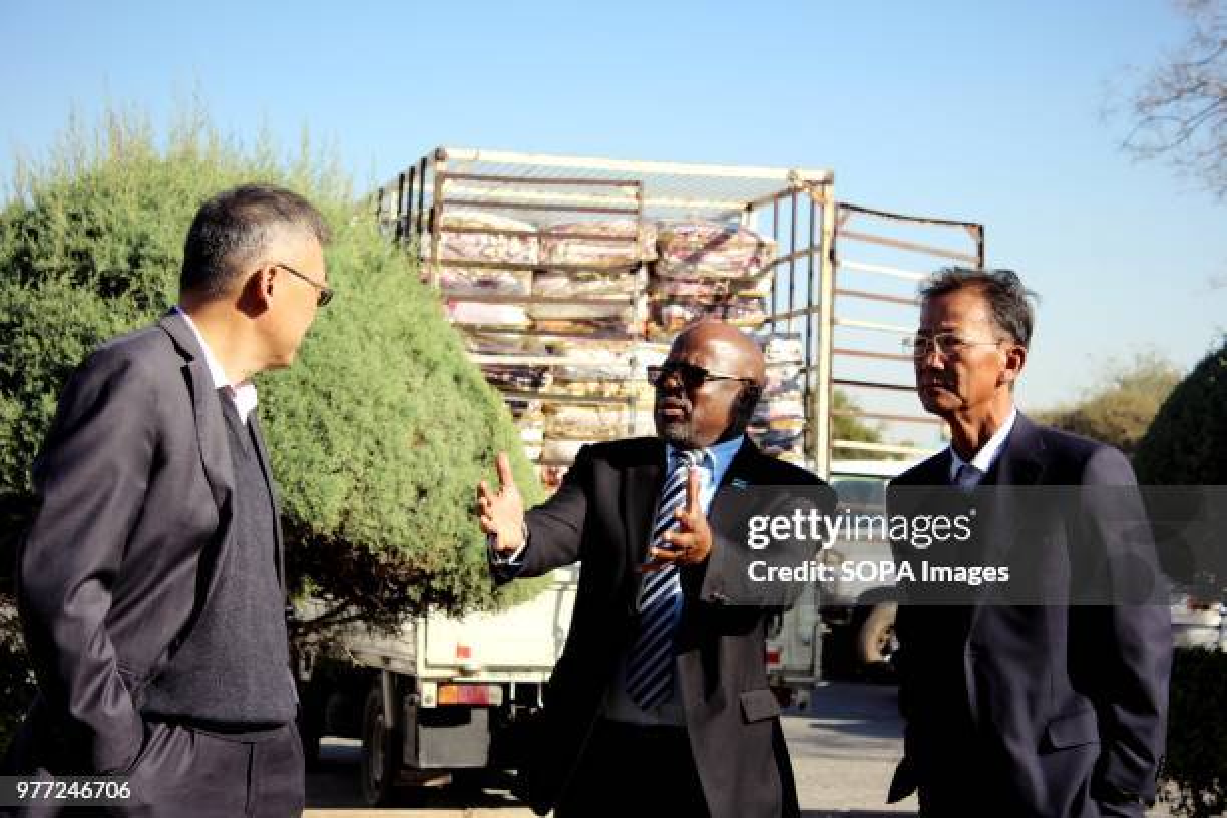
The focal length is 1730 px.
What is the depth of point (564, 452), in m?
11.891
